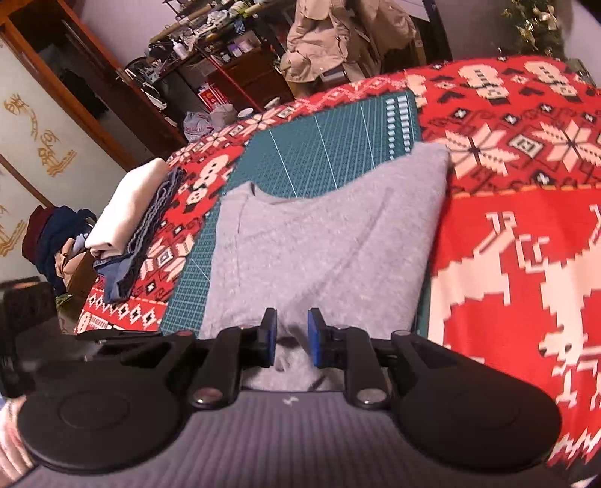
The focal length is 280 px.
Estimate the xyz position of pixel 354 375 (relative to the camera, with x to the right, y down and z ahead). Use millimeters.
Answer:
(16, 32, 63)

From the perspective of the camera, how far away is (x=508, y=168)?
0.635 feet

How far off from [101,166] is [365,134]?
1941 millimetres

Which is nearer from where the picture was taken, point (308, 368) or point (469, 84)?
point (308, 368)

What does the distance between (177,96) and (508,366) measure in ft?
9.206

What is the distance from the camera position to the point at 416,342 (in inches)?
3.06

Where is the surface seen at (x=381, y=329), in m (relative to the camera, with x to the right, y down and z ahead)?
(0.059, 0.053, 0.167)

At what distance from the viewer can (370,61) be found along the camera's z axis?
2.937 ft

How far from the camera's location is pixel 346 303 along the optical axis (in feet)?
0.622

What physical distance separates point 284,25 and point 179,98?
1.268 metres

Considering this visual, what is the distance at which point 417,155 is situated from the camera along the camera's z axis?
0.233 m

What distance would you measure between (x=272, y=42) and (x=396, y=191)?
5.379ft

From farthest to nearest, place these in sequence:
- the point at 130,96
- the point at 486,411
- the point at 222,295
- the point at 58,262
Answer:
the point at 130,96
the point at 58,262
the point at 222,295
the point at 486,411

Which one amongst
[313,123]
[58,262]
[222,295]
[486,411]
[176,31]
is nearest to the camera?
[486,411]

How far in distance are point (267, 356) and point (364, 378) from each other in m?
0.038

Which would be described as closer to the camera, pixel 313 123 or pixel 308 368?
pixel 308 368

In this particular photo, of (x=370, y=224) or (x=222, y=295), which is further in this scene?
(x=222, y=295)

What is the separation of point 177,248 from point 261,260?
7.71 inches

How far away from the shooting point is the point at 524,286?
14.2cm

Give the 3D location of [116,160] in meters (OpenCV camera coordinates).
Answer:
(-1.261, -0.627, 1.683)

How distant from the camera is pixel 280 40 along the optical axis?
1366 millimetres

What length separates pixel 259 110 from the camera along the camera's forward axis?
1709mm

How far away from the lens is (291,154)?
14.98 inches
